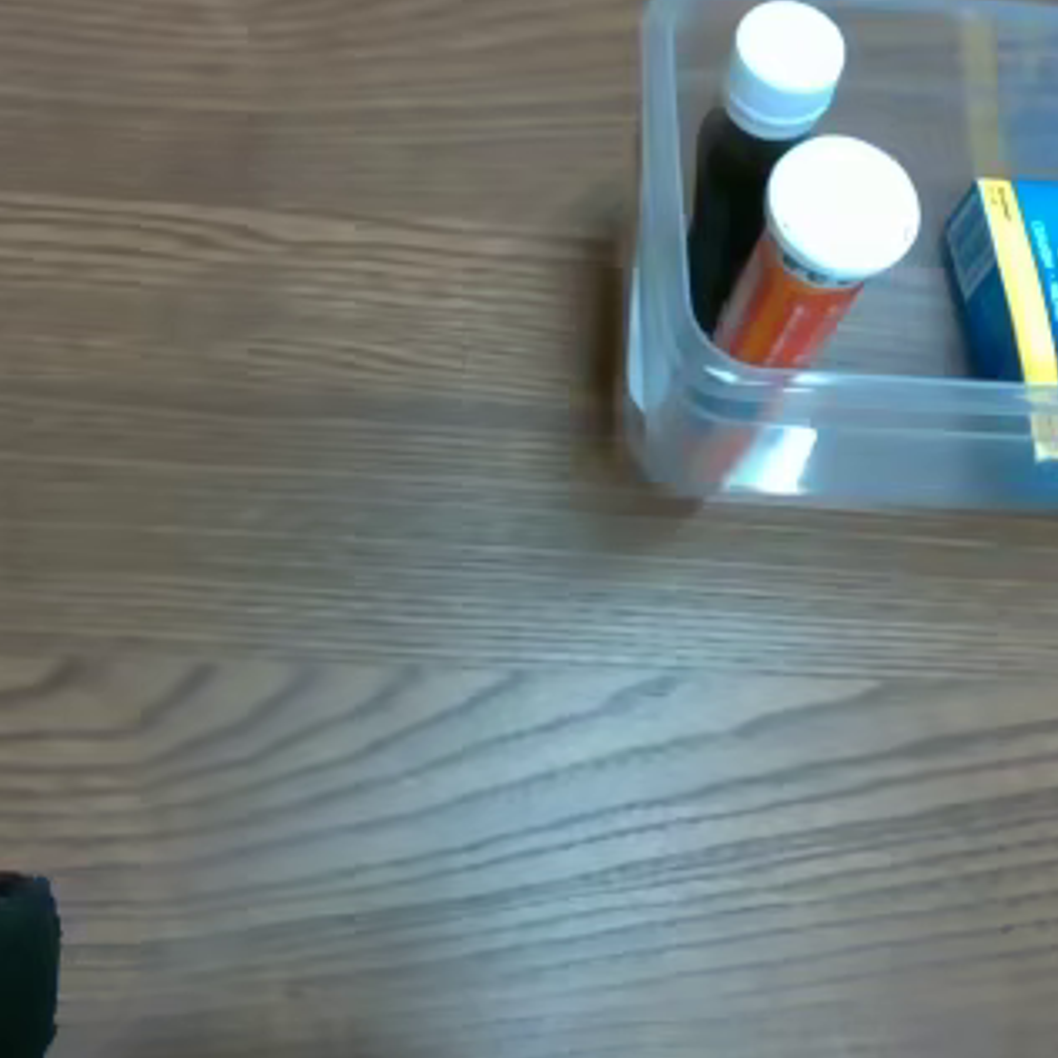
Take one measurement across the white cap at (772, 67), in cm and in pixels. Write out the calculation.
Physical size ≈ 2.8 cm
Edges: (730, 60), (836, 80)
Size in the image = sqrt((836 - 730)^2 + (80 - 60)^2) = 108 px
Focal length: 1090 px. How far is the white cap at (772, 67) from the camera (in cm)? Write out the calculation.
Distance = focal length * physical size / size in the image = 1090 * 2.8 / 108 = 28.3 cm
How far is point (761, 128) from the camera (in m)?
0.291
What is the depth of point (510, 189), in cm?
39.4
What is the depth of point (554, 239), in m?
0.390
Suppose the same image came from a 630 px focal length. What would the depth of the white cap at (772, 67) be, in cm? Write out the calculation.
Distance = focal length * physical size / size in the image = 630 * 2.8 / 108 = 16.3 cm
